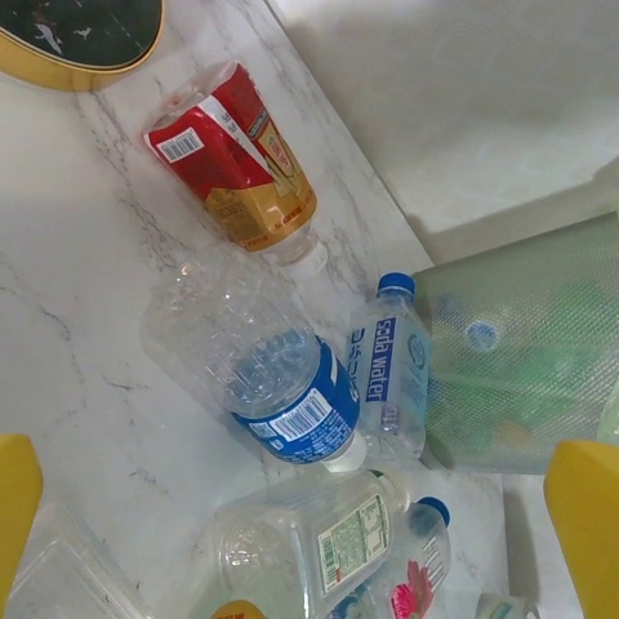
Tell me where the red-labelled bottle is, measured from the fingertips: x, y, z in cm, camera axes x right, y forward, z up. Answer: [-3.0, 16.5, 10.5]
How far is the blue label from the fingertips along the camera's axes (x right, y forward, z up)? Express x, y, z in cm as the signed offset from the fingertips to it. Answer: [1.7, 16.6, -3.0]
